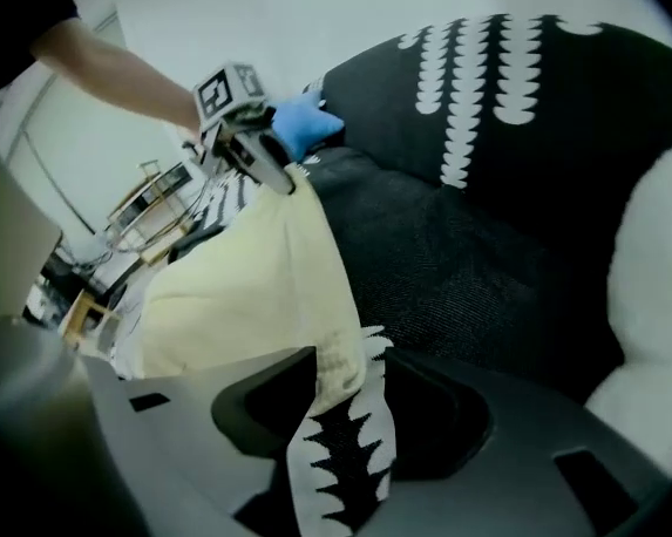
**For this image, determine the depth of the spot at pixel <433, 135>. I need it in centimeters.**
21.2 centimeters

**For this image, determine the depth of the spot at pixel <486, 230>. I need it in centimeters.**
15.9 centimeters

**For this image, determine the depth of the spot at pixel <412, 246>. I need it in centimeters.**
17.6 centimeters

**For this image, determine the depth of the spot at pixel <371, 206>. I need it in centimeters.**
25.2 centimeters

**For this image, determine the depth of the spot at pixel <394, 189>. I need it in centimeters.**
27.1 centimeters

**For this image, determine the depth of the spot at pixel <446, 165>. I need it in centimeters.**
21.6 centimeters

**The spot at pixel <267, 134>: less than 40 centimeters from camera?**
yes

